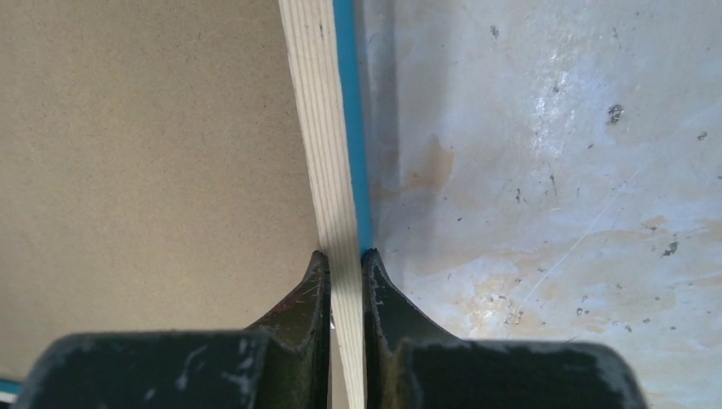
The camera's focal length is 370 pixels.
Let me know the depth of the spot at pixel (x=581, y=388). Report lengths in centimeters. It's about 3.0 centimeters away.
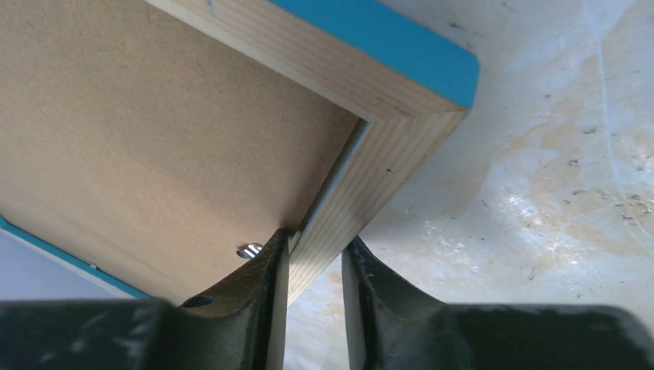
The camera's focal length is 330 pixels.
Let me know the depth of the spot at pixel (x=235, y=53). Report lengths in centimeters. It's about 9.4 centimeters away.
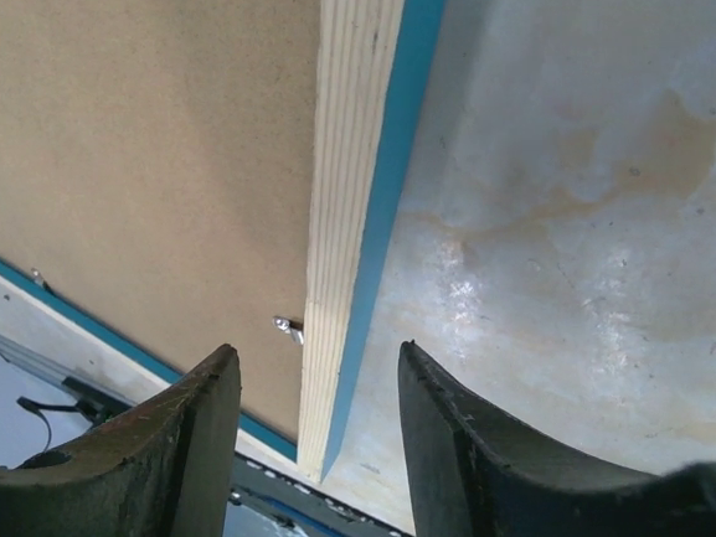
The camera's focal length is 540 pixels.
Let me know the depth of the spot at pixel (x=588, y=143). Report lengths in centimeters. It's about 10.5 centimeters away.
